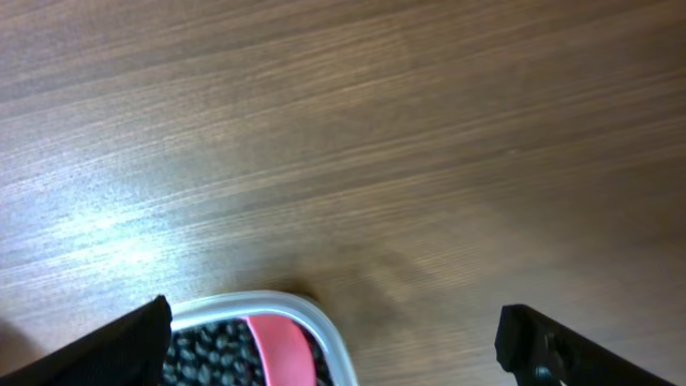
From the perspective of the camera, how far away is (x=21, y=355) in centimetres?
28.5

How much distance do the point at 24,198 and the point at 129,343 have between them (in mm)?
296

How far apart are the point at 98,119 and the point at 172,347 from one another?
7.39 inches

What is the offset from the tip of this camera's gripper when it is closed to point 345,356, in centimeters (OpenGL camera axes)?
(0.4, -5.7, -9.9)

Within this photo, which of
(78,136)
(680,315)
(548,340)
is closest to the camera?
(548,340)

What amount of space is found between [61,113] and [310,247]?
227 mm

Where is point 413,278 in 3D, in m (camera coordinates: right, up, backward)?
(0.054, -0.063, -0.253)

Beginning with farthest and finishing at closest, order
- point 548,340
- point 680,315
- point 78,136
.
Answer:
point 78,136 → point 680,315 → point 548,340

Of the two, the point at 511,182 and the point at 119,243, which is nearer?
the point at 511,182

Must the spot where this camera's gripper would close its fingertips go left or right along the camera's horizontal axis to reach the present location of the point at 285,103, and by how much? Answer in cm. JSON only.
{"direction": "left", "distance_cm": 4.0}

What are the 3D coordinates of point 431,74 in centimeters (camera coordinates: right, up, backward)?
(6.6, 8.4, -24.8)

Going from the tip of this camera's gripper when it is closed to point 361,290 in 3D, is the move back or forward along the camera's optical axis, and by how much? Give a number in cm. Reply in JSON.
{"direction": "forward", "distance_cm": 16.3}

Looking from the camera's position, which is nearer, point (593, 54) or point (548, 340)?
point (548, 340)

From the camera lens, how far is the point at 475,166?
9.74 inches

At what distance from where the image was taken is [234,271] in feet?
0.873

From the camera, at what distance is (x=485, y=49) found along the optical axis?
0.802 ft

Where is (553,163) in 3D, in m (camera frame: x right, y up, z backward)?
(0.150, 0.020, -0.242)

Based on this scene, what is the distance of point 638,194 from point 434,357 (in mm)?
182

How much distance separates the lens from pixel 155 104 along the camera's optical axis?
26.8 cm

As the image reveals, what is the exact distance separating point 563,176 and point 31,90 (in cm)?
41.3

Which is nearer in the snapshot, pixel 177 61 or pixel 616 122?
pixel 616 122

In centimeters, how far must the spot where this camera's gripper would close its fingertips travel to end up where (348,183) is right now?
16.7

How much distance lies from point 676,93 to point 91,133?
428mm

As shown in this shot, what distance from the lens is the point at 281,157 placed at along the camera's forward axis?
0.260m

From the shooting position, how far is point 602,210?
240 mm

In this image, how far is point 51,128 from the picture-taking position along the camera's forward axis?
0.909ft

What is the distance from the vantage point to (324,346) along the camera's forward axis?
0.190m
